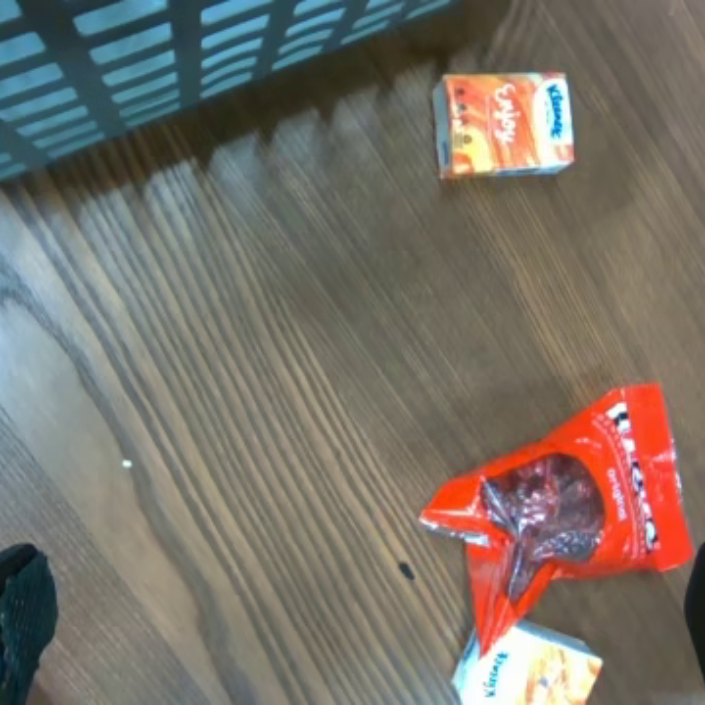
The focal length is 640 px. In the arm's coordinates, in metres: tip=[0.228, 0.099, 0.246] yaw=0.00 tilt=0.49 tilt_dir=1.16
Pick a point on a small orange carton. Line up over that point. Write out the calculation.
Small orange carton: pixel (502, 110)
Where the gripper would land: (266, 412)
Error right in the picture ~ 0.123 m
Error up in the picture ~ 0.166 m
Picture right, in the arm's axes = (cos(yaw), sin(yaw)) = (cos(0.00), sin(0.00)) = (1.000, 0.000)
Picture up, in the arm's axes = (-sin(yaw), cos(yaw)) = (0.000, 1.000)
Move = error right * picture right + error up * picture up = 0.123 * (1.000, 0.000) + 0.166 * (0.000, 1.000) = (0.123, 0.166) m
Target = tip + move = (0.228, 0.099) + (0.123, 0.166) = (0.351, 0.265) m
Length of the move = sqrt(0.123**2 + 0.166**2) = 0.207 m
Lined up before the move (within 0.02 m)? 0.207 >= 0.02, so no
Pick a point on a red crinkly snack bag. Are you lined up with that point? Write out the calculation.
Red crinkly snack bag: pixel (568, 510)
Where the gripper would land: (266, 412)
Error right in the picture ~ 0.159 m
Error up in the picture ~ -0.050 m
Picture right, in the arm's axes = (cos(yaw), sin(yaw)) = (cos(0.00), sin(0.00)) = (1.000, 0.000)
Picture up, in the arm's axes = (-sin(yaw), cos(yaw)) = (0.000, 1.000)
Move = error right * picture right + error up * picture up = 0.159 * (1.000, 0.000) + (-0.050) * (0.000, 1.000) = (0.159, -0.050) m
Target = tip + move = (0.228, 0.099) + (0.159, -0.050) = (0.387, 0.049) m
Length of the move = sqrt(0.159**2 + (-0.050)**2) = 0.167 m
Lined up (within 0.02 m)? 0.167 >= 0.02, so no
